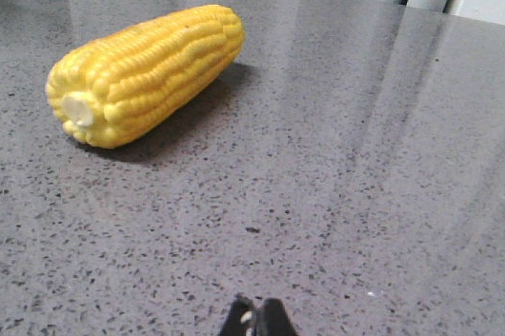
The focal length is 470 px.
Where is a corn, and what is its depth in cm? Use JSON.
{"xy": [119, 84], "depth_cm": 21.2}
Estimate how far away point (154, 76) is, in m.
0.227
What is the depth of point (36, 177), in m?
0.211
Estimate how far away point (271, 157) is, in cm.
25.7
